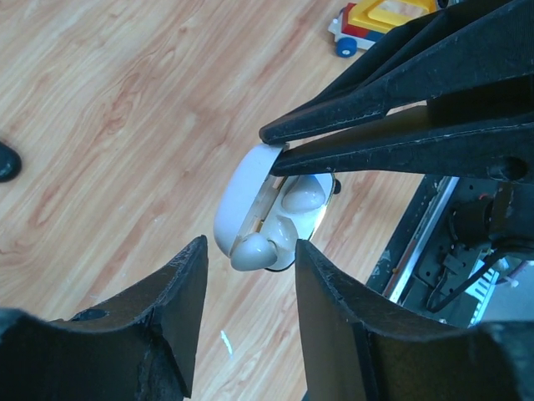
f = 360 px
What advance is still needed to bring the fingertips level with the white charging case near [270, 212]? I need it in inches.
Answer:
0.5 in forward.
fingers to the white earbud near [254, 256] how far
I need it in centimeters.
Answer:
approx 0.7 cm
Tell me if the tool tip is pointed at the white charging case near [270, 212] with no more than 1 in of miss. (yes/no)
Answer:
Yes.
